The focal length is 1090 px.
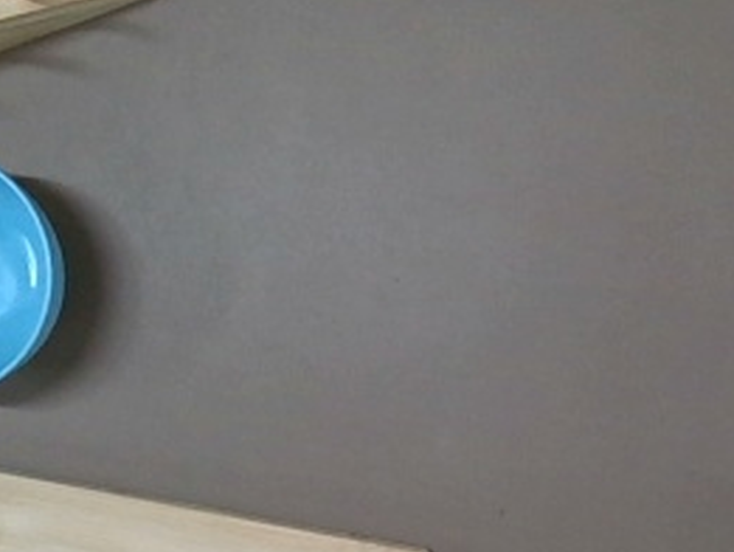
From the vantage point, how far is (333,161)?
0.650 m

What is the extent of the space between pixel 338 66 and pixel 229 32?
0.067 metres

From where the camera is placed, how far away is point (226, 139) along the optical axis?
66.3 centimetres

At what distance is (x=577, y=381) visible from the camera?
0.614 meters

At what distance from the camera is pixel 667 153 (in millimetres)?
613

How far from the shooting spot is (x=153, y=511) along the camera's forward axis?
643 mm

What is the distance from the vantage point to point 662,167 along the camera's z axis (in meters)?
0.613

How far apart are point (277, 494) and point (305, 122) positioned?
0.216m

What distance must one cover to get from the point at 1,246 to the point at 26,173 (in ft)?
0.159

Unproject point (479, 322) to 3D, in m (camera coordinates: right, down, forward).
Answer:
(0.065, 0.027, 0.627)

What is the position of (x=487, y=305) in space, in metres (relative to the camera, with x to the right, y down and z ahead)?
(0.070, 0.017, 0.627)

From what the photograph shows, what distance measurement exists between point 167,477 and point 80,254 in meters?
0.140

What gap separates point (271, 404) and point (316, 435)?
0.032 metres

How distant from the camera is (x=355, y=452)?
24.99 inches

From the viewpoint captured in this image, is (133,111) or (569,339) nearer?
(569,339)

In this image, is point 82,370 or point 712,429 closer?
point 712,429

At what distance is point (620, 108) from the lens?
62.0 centimetres

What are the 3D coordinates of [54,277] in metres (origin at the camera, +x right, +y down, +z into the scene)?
(-0.170, 0.003, 0.634)

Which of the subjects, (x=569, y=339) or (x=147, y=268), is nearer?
(x=569, y=339)

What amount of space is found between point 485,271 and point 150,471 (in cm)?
23.0

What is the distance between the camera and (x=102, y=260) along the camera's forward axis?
672mm
